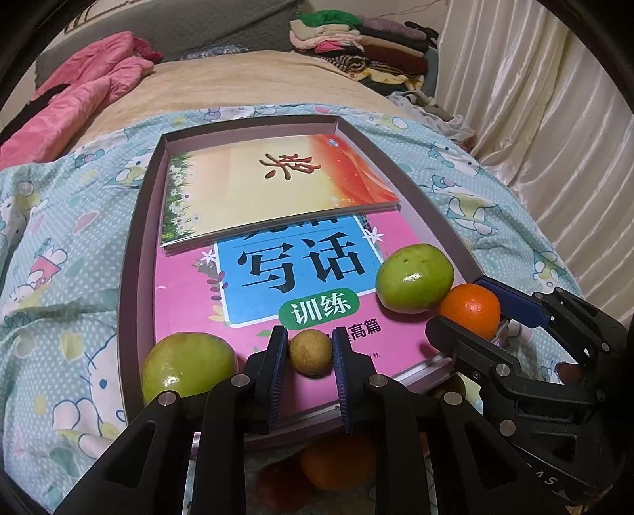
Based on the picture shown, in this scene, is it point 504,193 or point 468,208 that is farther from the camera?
point 504,193

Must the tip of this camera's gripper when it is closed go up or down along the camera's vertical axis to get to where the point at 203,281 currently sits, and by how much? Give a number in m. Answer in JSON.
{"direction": "up", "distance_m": 0.028}

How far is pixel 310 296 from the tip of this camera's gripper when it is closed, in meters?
0.029

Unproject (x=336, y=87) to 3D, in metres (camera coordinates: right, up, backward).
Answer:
(0.065, 0.496, -0.521)

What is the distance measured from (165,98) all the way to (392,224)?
0.565m

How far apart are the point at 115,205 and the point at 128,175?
5.7cm

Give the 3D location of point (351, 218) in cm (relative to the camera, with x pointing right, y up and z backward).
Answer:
(3.2, 4.4, -19.7)

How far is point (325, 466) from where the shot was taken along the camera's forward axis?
0.279 ft

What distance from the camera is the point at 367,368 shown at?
89 millimetres

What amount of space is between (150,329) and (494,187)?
47.1 centimetres

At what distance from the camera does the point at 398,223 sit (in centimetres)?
20.4

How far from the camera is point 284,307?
5.75 inches

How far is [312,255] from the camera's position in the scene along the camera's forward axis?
17.0cm

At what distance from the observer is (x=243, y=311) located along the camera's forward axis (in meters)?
0.141

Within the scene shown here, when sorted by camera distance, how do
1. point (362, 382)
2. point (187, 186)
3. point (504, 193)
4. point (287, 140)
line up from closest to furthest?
point (362, 382), point (187, 186), point (287, 140), point (504, 193)

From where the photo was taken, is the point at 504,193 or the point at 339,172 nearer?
the point at 339,172

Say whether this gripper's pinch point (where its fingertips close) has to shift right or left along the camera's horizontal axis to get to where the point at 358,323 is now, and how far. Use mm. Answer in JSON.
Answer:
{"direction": "right", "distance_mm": 29}

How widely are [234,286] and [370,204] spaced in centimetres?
13.0

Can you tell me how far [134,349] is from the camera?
0.100 metres

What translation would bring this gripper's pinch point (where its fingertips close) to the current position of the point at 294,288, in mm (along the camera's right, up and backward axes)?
(-11, 24, -24)

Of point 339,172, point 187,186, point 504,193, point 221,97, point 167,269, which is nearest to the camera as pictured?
point 167,269

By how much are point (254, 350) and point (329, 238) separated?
0.098 m

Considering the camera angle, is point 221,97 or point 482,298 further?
point 221,97

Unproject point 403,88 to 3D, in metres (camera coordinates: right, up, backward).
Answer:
(0.595, 1.184, -1.174)

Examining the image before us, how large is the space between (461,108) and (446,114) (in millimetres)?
359

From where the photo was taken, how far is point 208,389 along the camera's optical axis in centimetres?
8.5

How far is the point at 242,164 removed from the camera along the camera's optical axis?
0.692 feet
